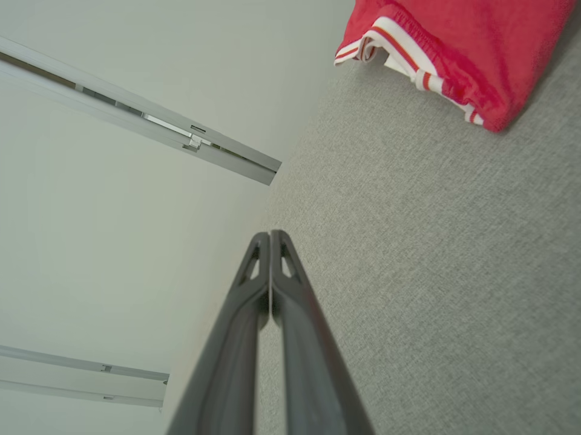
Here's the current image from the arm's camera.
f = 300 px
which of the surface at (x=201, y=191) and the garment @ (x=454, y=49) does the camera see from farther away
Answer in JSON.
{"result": "surface at (x=201, y=191)"}

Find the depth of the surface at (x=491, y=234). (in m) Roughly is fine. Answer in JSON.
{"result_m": 0.16}

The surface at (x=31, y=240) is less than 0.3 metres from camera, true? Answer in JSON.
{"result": false}

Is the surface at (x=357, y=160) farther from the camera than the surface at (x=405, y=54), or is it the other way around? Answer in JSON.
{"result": "surface at (x=357, y=160)"}

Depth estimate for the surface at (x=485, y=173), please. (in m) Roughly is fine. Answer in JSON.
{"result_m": 0.17}

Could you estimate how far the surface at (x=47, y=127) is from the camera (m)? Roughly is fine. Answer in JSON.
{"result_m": 0.61}

